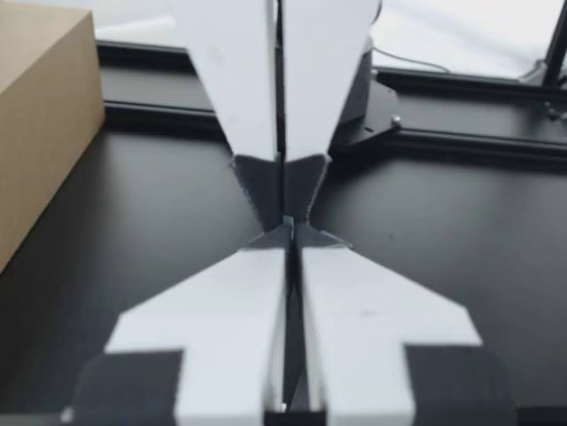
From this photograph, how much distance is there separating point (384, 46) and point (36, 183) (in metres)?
0.537

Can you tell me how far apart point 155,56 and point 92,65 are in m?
0.186

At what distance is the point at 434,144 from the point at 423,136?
0.015m

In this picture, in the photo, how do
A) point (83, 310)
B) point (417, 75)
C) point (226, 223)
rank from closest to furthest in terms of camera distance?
point (83, 310)
point (226, 223)
point (417, 75)

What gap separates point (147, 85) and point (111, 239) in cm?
28.2

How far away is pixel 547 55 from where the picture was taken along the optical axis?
2.407 feet

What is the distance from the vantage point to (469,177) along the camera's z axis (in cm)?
58.0

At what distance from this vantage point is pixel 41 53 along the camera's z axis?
1.497ft

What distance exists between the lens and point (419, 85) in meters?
0.740

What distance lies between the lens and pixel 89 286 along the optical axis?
0.427m

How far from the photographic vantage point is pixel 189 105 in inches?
25.79

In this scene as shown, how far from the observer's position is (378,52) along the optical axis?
2.646 feet

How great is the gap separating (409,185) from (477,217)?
0.073 m

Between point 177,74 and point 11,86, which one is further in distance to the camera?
point 177,74

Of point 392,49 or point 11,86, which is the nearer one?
point 11,86

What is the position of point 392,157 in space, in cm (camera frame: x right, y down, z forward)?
(9.8, -5.6, 60.1)

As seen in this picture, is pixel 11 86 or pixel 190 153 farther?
pixel 190 153

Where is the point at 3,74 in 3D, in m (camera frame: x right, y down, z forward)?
(-0.221, -0.101, 0.420)

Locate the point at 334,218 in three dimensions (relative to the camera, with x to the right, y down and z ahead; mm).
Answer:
(30, 8, 512)

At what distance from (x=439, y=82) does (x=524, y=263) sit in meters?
0.333

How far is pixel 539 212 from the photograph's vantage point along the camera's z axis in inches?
21.31

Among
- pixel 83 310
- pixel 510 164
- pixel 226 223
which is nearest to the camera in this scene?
pixel 83 310

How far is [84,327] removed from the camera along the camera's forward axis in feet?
1.301
